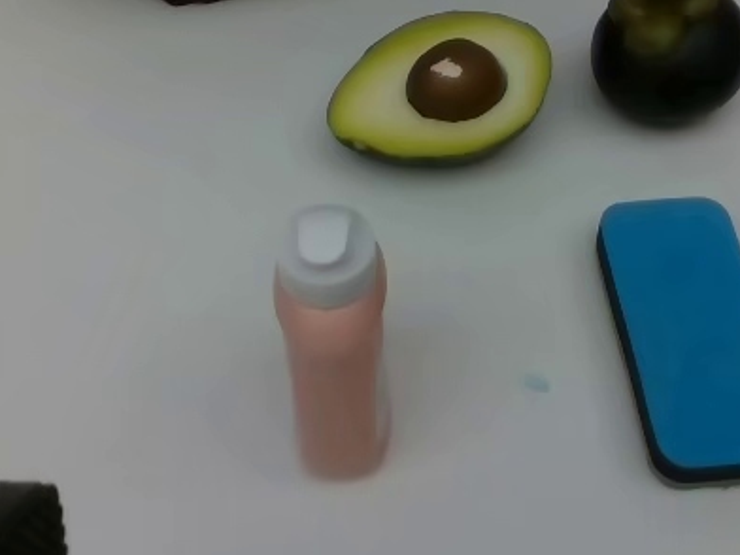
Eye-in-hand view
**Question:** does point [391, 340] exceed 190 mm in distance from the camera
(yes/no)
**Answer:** Yes

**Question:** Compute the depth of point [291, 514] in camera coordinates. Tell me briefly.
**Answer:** 392 mm.

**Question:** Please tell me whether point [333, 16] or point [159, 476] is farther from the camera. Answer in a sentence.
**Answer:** That's point [333, 16].

